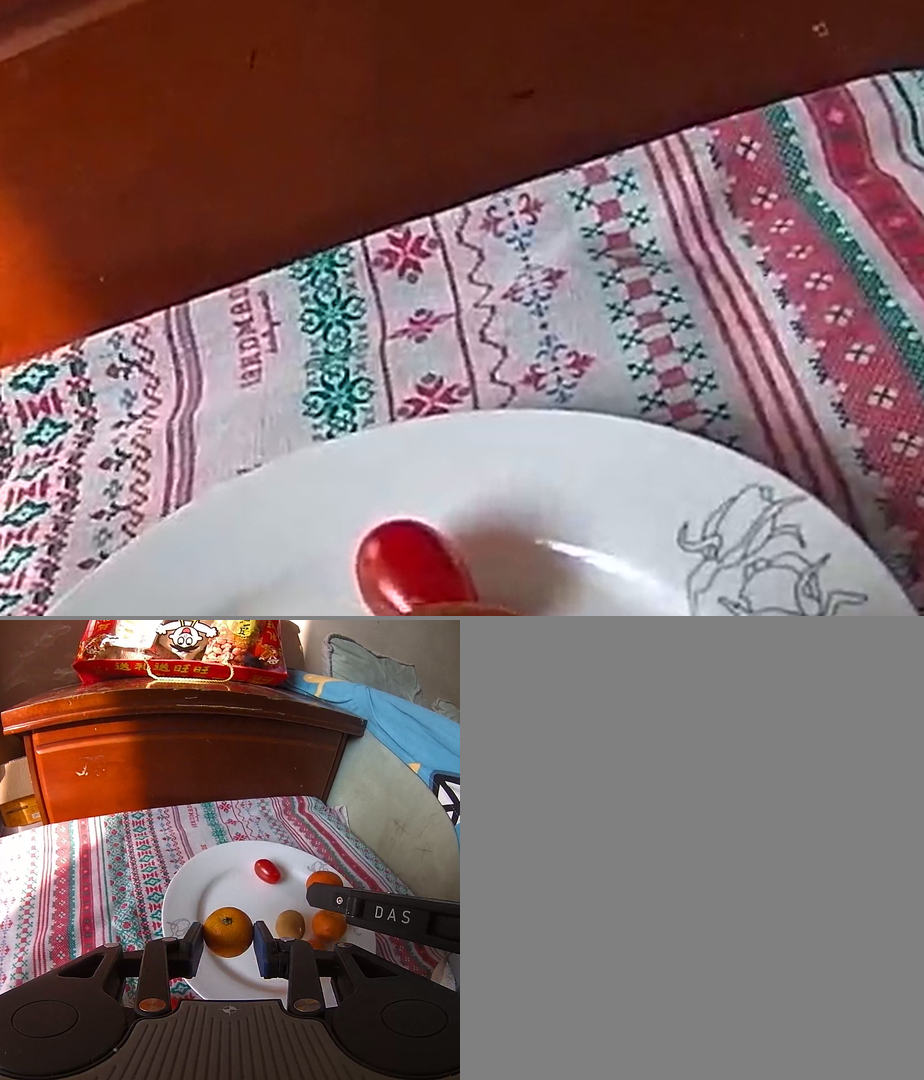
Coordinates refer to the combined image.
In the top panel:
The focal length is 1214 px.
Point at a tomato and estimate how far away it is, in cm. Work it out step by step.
Position in the image: (411, 563)
Endpoints: (355, 577), (455, 555)
Size in the image = sqrt((455 - 355)^2 + (577 - 555)^2) = 102 px
Real size ≈ 2.1 cm
Distance = focal length * real size / size in the image = 1214 * 2.1 / 102 = 25.0 cm
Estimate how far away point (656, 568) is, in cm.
23.0
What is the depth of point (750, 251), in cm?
30.5
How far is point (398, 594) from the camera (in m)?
0.232
